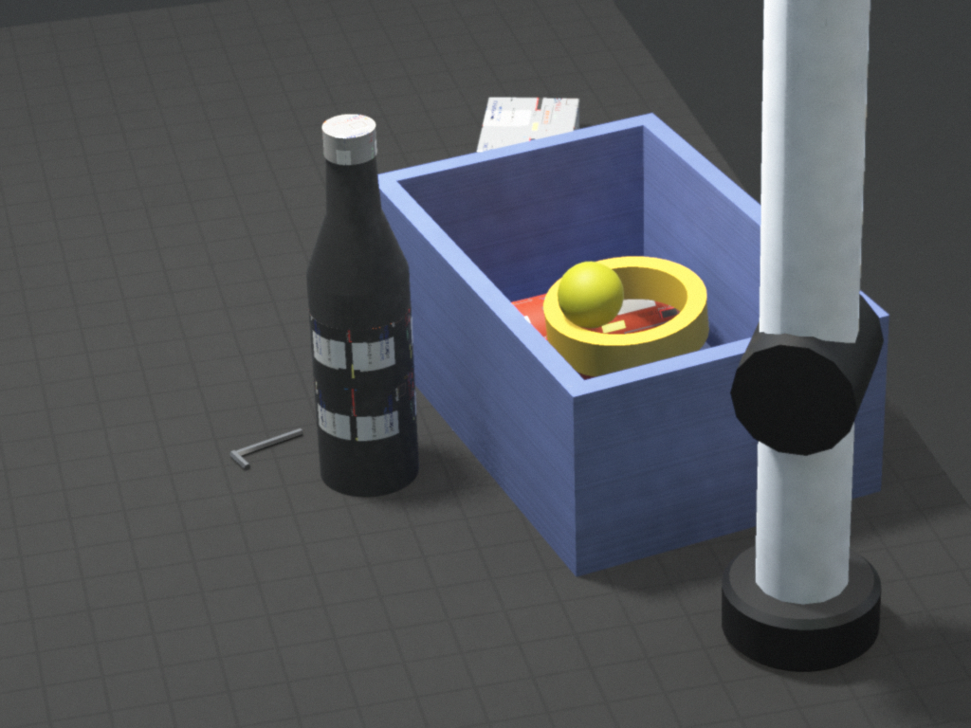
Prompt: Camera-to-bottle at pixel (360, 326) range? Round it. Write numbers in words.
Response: Five feet.

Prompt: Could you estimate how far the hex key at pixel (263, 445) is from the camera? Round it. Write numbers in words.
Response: Six feet.

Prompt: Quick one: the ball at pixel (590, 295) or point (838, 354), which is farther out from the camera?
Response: The ball at pixel (590, 295).

